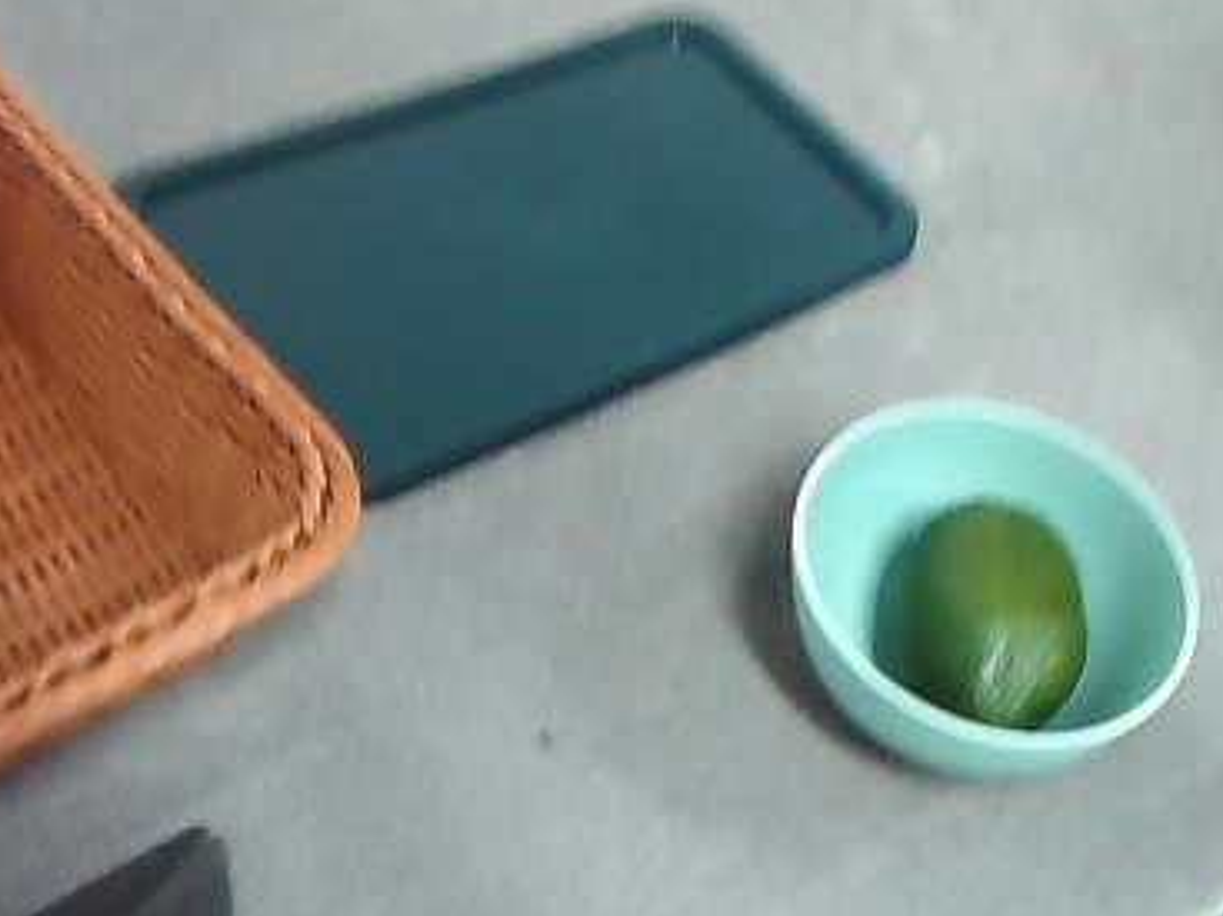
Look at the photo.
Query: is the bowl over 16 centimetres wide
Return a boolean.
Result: False
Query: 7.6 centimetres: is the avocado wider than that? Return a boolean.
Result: False
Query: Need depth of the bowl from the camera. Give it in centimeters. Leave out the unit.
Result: 46.1
